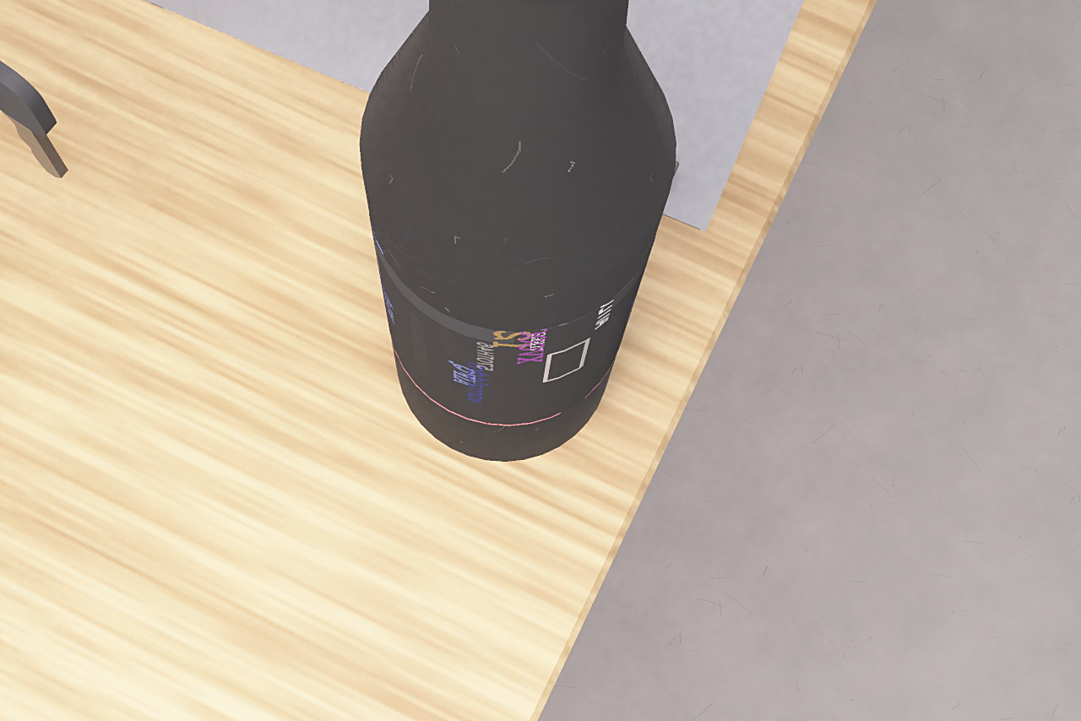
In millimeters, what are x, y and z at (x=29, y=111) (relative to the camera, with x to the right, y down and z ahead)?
(-101, -50, 284)

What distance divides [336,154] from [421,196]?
0.574ft

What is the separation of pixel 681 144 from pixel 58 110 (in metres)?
0.183

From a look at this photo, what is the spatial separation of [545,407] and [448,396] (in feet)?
0.077

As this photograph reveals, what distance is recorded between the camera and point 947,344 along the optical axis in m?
1.225

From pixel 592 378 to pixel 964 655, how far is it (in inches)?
35.37

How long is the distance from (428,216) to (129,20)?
217mm

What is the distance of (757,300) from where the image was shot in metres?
1.228

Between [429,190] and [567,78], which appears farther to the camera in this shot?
[429,190]

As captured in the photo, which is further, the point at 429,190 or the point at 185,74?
the point at 185,74

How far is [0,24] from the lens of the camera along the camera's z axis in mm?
426

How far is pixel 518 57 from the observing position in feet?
0.687

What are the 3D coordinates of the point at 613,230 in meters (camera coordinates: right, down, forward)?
(0.013, -0.023, 0.257)

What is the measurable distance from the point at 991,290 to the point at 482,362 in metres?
1.020

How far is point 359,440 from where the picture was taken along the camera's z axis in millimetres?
394

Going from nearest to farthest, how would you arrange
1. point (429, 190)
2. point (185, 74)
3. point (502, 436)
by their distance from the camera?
point (429, 190) < point (502, 436) < point (185, 74)

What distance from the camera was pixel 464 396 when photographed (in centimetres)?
33.6

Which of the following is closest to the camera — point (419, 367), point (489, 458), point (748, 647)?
point (419, 367)

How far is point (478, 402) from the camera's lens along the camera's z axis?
1.107 feet

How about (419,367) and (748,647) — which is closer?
(419,367)

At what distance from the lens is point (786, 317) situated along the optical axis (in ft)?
4.019

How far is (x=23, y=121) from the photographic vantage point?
29.6 cm

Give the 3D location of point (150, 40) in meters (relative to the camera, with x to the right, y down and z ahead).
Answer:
(-0.116, -0.095, 0.426)
